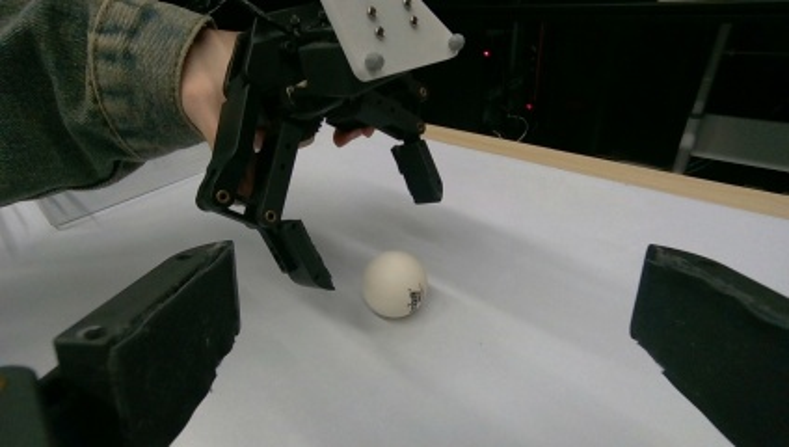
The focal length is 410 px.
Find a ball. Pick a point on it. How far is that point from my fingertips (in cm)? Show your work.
Where the fingertips would meet: at (425, 247), depth ≈ 11.2 cm
Ball: at (397, 284), depth ≈ 22.9 cm
Ahead = object depth - fingertip depth = 22.9 - 11.2 = 11.7 cm
Right of the fingertips ≈ -0.7 cm
Down from the fingertips ≈ 2.8 cm
Straight-line distance = sqrt(ahead^2 + right^2 + down^2) = sqrt(11.7^2 + (-0.7)^2 + 2.8^2) = 12.1 cm
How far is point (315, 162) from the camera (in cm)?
47.4
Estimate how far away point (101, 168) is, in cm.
24.5
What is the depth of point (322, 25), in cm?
17.1
